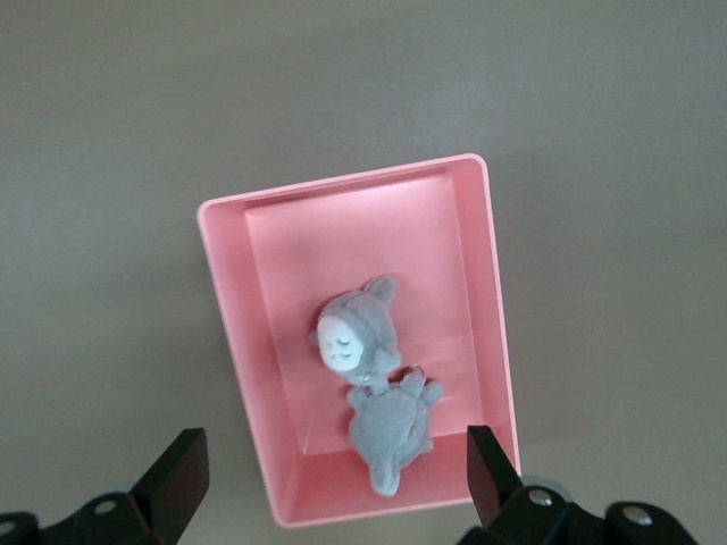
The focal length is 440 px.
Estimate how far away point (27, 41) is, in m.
0.427
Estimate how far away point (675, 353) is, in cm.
49.0
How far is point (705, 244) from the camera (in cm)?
46.4
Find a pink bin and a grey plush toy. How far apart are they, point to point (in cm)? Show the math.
Pink bin: pixel (301, 244), depth ~ 46.8 cm
Grey plush toy: pixel (369, 380), depth ~ 43.9 cm
Offset in the image plane ~ 15.6 cm
Depth offset = 46.8 - 43.9 = 2.9 cm
Distance = sqrt(offset in the image plane**2 + depth offset**2) = sqrt(15.6**2 + 2.9**2) = 15.9 cm
